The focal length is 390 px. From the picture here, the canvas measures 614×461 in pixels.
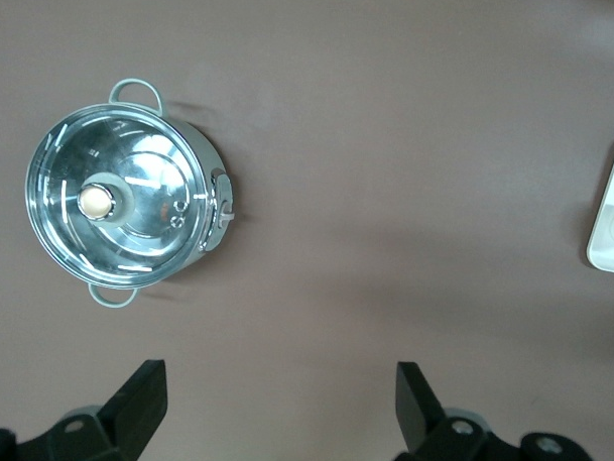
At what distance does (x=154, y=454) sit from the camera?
0.708 meters

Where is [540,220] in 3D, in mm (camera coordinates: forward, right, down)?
(636, 382, -16)

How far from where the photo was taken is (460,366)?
67.2 centimetres

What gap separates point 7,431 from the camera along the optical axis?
10.0cm

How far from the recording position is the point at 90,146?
54.3cm

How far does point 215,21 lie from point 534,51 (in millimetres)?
495

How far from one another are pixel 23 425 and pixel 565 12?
3.754ft

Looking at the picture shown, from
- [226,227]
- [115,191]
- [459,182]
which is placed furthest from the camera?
[459,182]

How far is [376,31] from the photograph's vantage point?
60.1 centimetres

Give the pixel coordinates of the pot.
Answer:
(121, 234)

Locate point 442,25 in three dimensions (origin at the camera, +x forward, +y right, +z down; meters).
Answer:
(0.598, 0.207, -0.313)

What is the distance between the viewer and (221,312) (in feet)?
2.189

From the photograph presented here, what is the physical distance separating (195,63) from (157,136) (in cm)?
14.0

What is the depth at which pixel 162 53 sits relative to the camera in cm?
61.1

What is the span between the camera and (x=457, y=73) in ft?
1.992

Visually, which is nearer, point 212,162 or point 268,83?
point 212,162

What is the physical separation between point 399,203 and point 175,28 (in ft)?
1.463

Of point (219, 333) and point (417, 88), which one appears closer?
point (417, 88)
